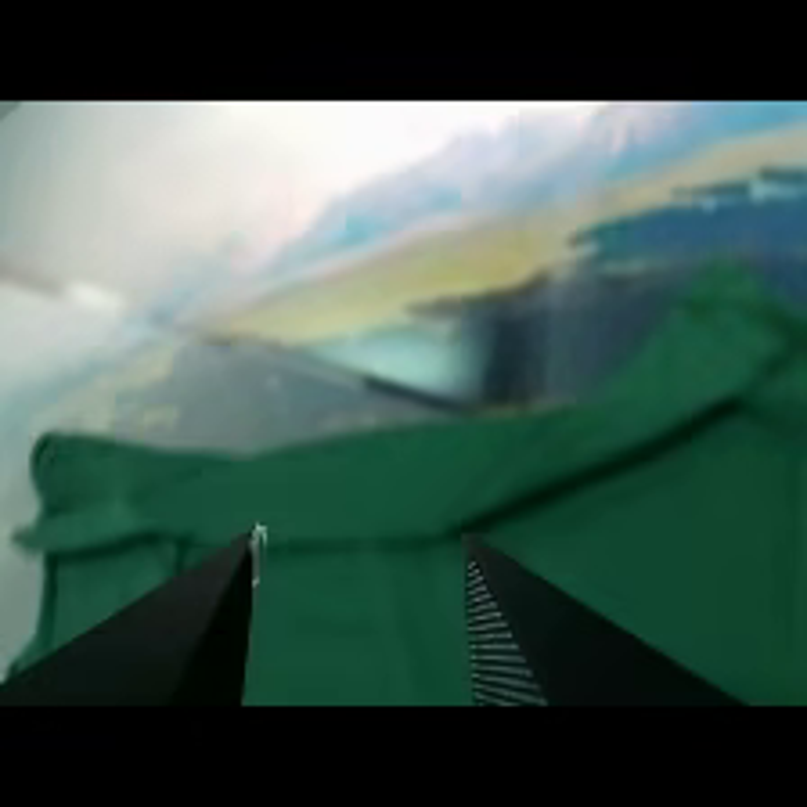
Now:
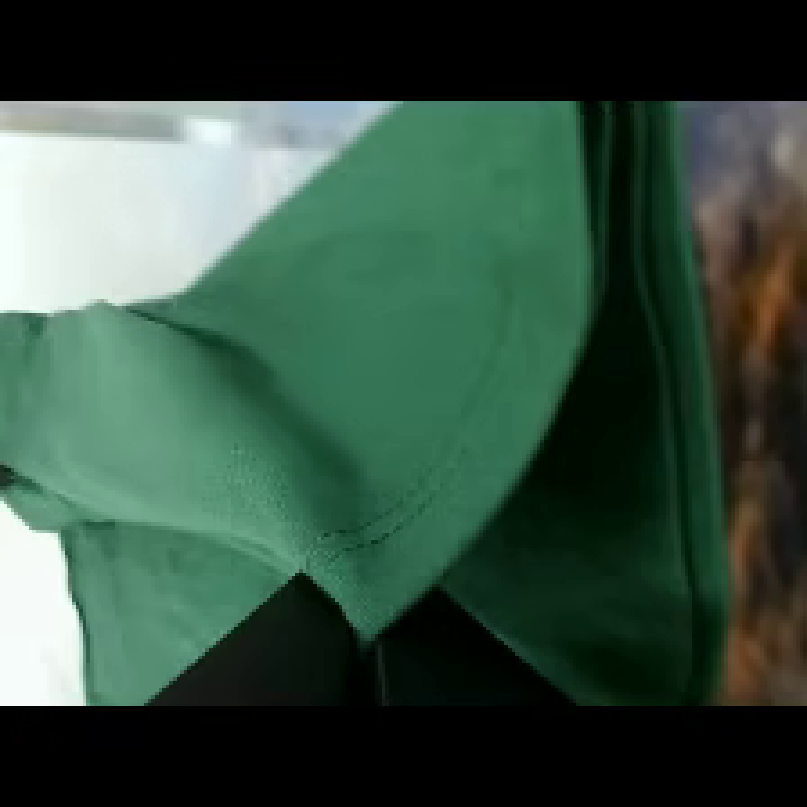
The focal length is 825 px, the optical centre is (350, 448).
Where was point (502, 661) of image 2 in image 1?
on the gripper
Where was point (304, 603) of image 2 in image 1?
on the gripper
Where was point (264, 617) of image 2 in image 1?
on the gripper
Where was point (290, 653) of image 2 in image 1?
on the gripper
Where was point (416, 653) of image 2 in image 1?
on the gripper
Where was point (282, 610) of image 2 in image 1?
on the gripper
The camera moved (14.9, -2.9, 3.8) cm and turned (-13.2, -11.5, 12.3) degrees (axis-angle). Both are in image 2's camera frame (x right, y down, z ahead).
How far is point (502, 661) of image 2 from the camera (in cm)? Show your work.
Same point in image 1: it moves with the camera, so can't triangulate
Estimated depth ≈ 13.3 cm
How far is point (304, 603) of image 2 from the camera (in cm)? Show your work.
Same point in image 1: it moves with the camera, so can't triangulate
Estimated depth ≈ 15.3 cm
